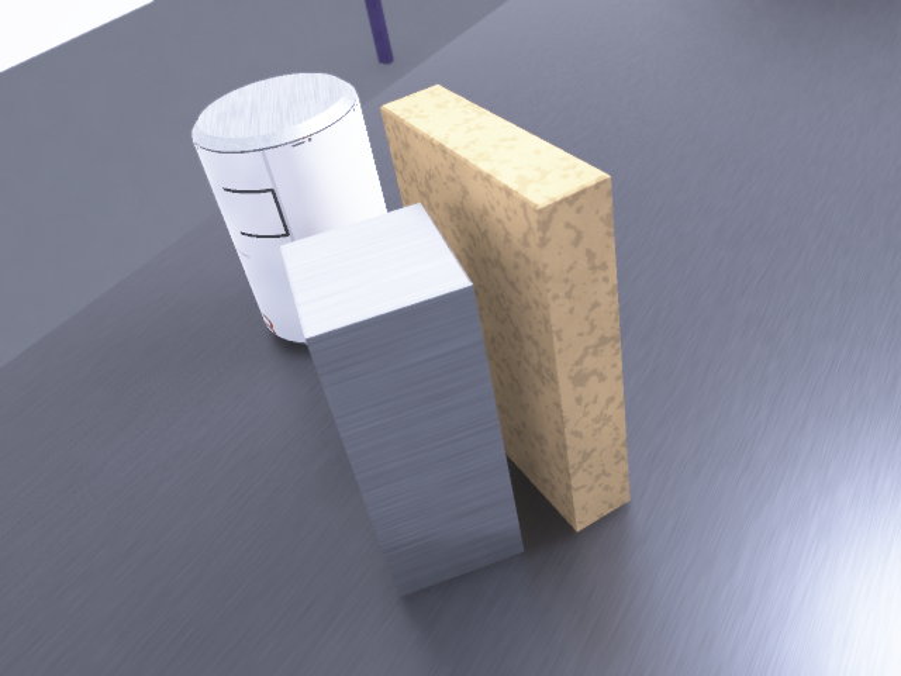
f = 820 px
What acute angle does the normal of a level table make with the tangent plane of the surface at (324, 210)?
0 deg
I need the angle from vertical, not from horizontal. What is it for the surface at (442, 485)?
0 deg
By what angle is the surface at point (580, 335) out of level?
90 deg
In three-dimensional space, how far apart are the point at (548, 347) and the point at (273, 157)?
15.8 cm
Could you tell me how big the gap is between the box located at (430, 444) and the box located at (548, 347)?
0.9 cm
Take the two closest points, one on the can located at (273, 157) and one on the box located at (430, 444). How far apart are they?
9.8 cm
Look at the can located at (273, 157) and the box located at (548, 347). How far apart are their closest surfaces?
6.0 cm
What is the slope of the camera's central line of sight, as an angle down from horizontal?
38 deg
